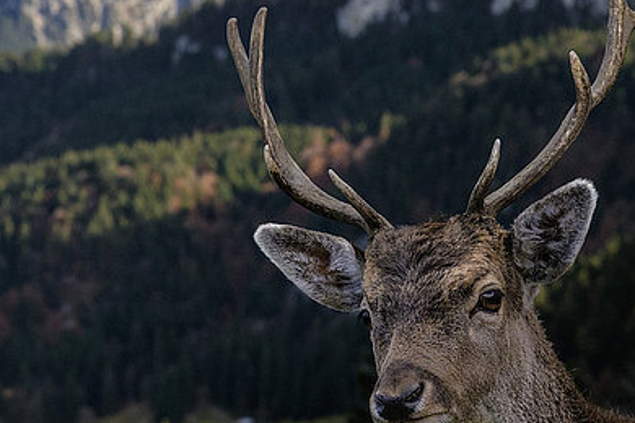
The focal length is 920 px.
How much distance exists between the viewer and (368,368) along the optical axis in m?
19.7

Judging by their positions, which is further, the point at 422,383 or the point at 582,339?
the point at 582,339

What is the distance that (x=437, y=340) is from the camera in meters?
5.05

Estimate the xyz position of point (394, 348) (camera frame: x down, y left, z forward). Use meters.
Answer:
(0.75, -0.42, 5.03)

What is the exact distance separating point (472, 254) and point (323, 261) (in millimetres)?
1126

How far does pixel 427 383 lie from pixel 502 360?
2.36 ft

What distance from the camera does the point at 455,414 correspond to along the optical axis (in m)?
4.88

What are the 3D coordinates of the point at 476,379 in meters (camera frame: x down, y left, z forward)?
(0.92, -0.87, 5.07)

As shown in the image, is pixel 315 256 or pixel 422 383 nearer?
pixel 422 383

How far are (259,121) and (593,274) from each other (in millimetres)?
76627

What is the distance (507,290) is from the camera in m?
5.42

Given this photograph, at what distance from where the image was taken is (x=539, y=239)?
18.0ft

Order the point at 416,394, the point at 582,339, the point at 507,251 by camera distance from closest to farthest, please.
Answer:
1. the point at 416,394
2. the point at 507,251
3. the point at 582,339

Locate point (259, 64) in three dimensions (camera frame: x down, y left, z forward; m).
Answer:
(-1.04, 0.41, 6.48)

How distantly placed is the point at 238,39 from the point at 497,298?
107 inches

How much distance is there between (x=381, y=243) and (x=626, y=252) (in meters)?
76.0

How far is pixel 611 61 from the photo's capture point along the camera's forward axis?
6054mm

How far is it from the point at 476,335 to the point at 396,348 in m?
0.49

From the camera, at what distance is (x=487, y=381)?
5149 millimetres

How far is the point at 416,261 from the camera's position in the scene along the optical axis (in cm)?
537

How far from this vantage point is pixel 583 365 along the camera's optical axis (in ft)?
176

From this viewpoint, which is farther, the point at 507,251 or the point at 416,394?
the point at 507,251

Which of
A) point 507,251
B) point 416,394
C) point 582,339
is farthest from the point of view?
point 582,339
